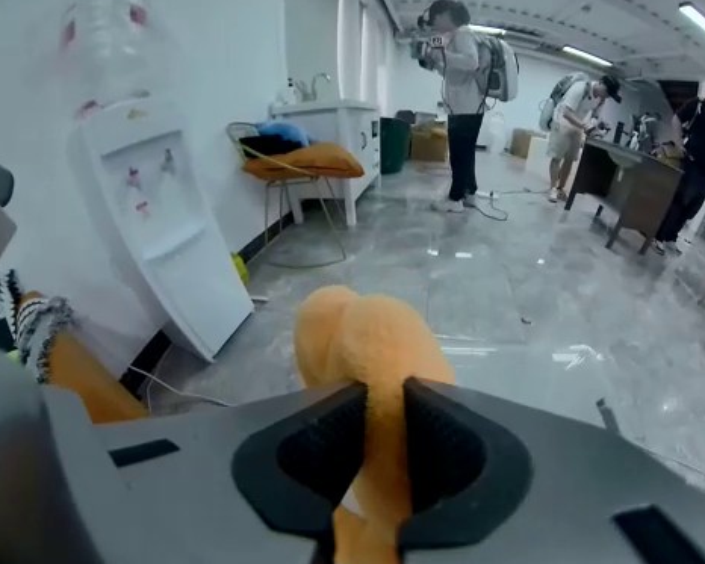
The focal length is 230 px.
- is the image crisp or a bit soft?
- A bit soft, with wide-angle distortion
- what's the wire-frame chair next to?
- The wire-frame chair is next to the white cabinet with the sink.
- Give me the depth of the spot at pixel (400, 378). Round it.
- 0.1 metres
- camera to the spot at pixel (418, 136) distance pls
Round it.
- 3.3 metres
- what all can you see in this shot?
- A gripper holding an orange plush item, a white water dispenser, a chair, a sink cabinet, a desk, boxes and a few people.
